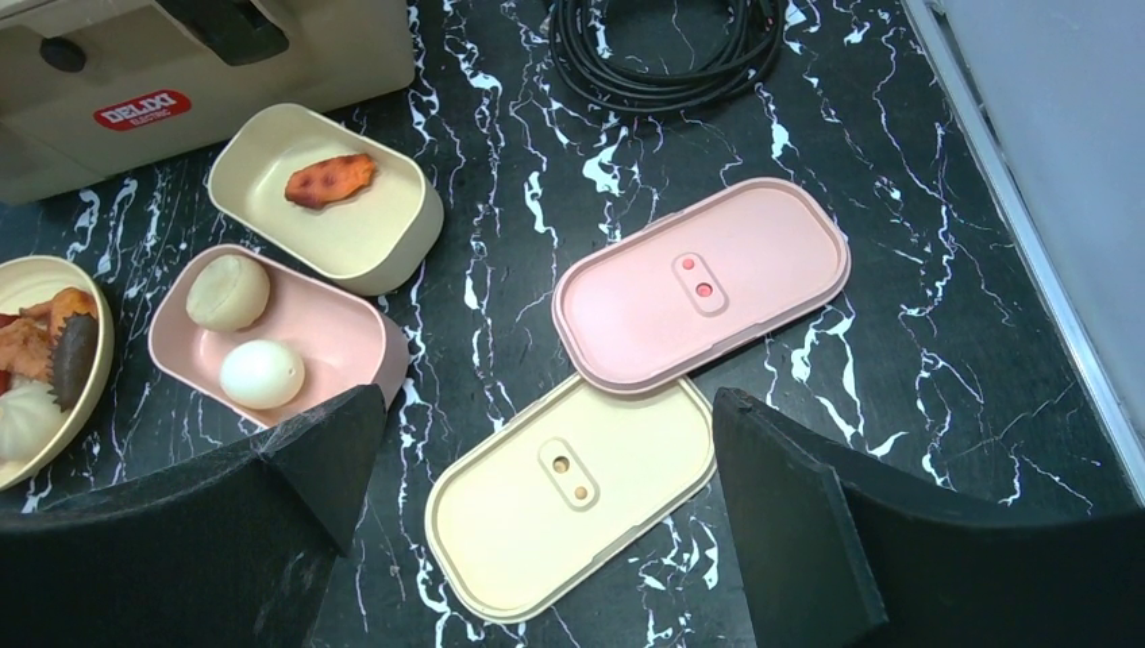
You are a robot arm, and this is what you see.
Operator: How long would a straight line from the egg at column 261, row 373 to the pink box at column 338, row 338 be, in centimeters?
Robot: ~5.8 cm.
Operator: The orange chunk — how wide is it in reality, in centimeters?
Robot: ~3.5 cm.
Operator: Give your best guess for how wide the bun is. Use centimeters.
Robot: ~5.5 cm.
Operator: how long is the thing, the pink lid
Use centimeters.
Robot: ~18.6 cm.
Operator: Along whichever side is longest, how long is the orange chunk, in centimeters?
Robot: ~7.6 cm.
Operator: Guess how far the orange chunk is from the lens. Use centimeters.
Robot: ~44.9 cm.
